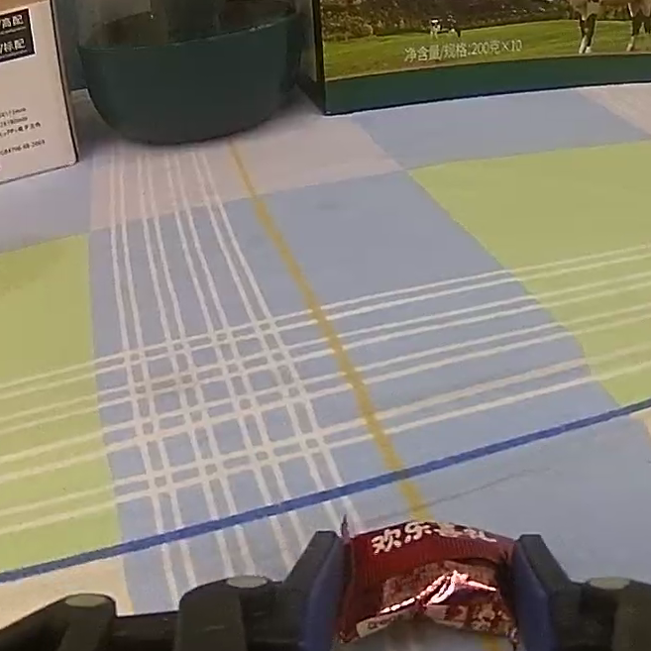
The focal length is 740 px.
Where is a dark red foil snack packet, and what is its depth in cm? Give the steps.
Position in the image: (442, 575)
Opposite edges: (423, 521), (426, 617)
Size in the image = √((426 - 423)² + (617 - 521)²) = 96 px
Real size ≈ 2.0 cm
Depth = focal length · real size / size in the image = 740 · 2.0 / 96 = 15.4 cm
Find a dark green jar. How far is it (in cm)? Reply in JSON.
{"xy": [189, 38], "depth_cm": 33.6}
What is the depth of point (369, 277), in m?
0.265
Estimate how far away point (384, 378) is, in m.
0.223
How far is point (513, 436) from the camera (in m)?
0.206
